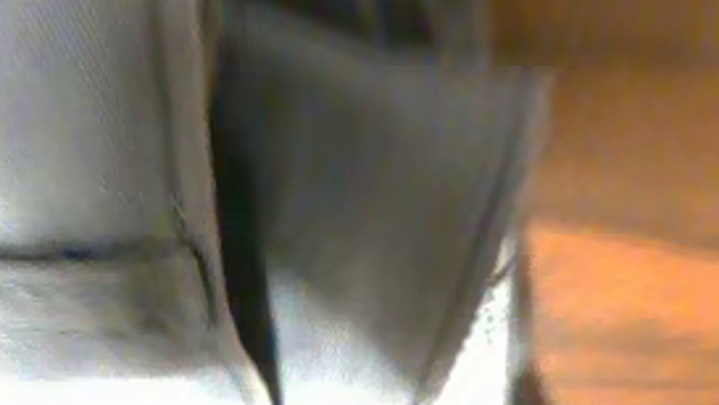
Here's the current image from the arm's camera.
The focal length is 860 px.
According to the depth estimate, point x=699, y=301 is 13.8 centimeters from the camera.
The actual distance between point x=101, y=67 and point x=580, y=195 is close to 7.3 centimeters.
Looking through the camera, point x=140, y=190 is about 12.2 centimeters away.
